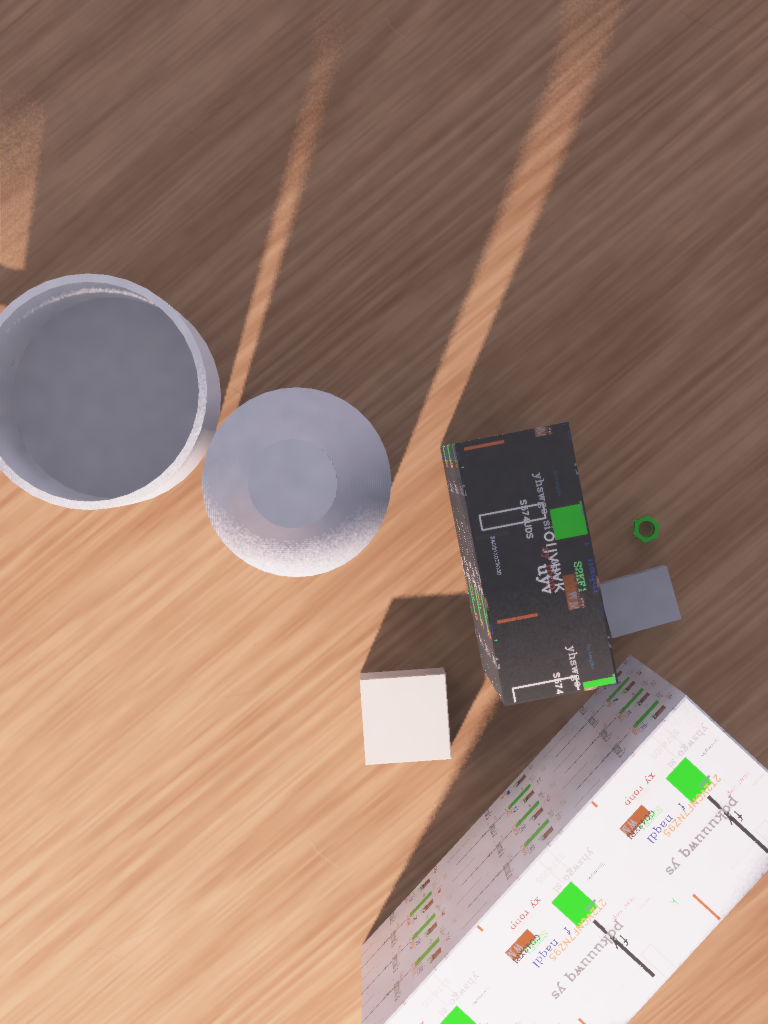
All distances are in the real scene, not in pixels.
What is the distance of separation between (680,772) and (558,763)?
0.141 meters

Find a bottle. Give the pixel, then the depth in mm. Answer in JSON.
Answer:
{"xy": [296, 482], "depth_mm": 1003}

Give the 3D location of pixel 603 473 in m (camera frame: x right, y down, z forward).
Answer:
(0.089, -0.016, 1.204)

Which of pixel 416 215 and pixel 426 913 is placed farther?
pixel 416 215

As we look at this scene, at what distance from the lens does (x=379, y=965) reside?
1.117 m

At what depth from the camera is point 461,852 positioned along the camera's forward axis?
1.170 metres

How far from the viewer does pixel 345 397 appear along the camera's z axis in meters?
1.203

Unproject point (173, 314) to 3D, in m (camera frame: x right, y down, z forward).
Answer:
(-0.077, -0.072, 1.093)

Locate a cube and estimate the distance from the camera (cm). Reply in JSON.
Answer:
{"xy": [405, 716], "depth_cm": 117.1}

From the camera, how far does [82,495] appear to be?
1.173 meters

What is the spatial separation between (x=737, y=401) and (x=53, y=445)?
0.905ft

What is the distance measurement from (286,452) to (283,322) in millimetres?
207

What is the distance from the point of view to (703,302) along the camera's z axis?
1203 mm

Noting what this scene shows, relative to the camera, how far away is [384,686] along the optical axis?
1171 mm

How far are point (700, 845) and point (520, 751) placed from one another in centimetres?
21.6

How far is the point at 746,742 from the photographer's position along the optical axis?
47.49 inches

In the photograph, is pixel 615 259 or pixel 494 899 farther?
pixel 615 259

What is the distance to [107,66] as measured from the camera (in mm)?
1200

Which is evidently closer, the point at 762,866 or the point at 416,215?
the point at 762,866
